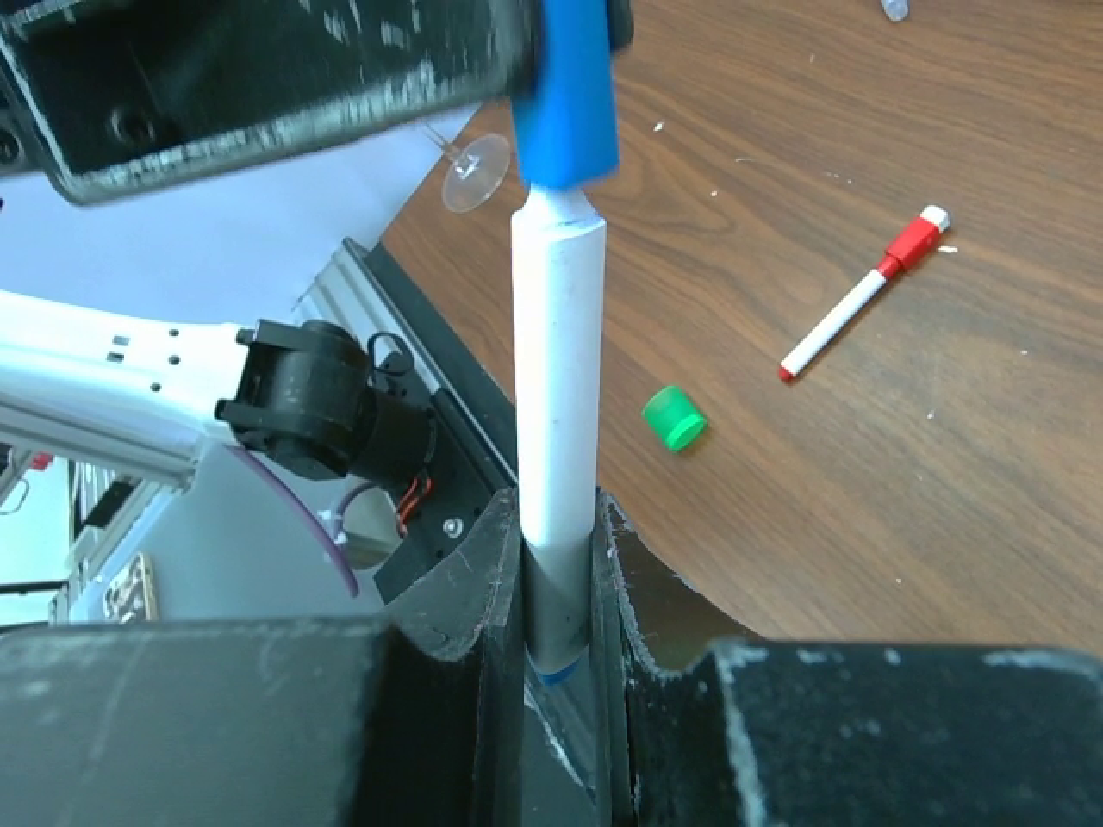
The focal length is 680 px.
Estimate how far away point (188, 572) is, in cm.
65.5
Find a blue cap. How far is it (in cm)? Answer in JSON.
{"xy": [566, 104], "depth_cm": 7.6}
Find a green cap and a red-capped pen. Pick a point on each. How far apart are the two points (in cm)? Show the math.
Green cap: at (674, 417), depth ≈ 38.0 cm
Red-capped pen: at (862, 297), depth ≈ 34.7 cm
Gap in the image plane ≈ 11.1 cm
Depth gap = 38.0 - 34.7 = 3.3 cm
Distance = √(gap in the image plane² + depth gap²) = √(11.1² + 3.3²) = 11.6 cm
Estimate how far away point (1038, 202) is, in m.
0.319
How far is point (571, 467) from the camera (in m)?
0.105
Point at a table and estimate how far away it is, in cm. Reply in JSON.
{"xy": [965, 517], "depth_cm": 29.3}
